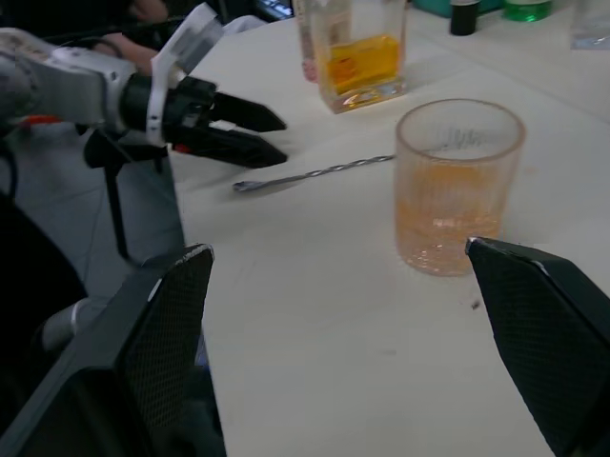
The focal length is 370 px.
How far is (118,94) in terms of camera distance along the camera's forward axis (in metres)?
0.305

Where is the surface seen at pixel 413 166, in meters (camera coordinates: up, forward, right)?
(0.031, 0.205, 0.059)

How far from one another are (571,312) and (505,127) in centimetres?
17.4

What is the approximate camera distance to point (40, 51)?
296mm

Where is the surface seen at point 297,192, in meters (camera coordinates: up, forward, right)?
(0.026, 0.335, -0.007)

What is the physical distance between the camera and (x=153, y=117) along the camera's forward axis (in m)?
0.305

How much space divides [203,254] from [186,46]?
267 millimetres

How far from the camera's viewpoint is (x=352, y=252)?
0.908ft

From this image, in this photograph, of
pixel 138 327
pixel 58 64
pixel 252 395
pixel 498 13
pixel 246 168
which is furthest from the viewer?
pixel 498 13

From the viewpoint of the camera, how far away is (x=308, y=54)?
469mm

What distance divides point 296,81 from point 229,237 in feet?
0.941

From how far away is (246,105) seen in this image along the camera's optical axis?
0.378m

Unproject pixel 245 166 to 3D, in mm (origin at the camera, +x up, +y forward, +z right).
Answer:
(52, 346, -56)

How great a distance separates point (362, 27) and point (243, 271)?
275mm

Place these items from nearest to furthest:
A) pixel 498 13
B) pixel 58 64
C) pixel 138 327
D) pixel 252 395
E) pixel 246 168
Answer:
pixel 138 327 < pixel 252 395 < pixel 58 64 < pixel 246 168 < pixel 498 13

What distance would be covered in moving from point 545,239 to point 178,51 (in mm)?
313

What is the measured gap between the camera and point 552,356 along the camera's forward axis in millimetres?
70

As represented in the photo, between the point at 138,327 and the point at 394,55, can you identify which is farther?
the point at 394,55

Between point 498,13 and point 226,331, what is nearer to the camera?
point 226,331

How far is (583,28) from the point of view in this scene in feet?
1.438

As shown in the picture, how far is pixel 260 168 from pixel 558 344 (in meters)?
0.322

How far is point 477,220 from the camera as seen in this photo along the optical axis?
0.214 metres

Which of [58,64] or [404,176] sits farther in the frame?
[58,64]
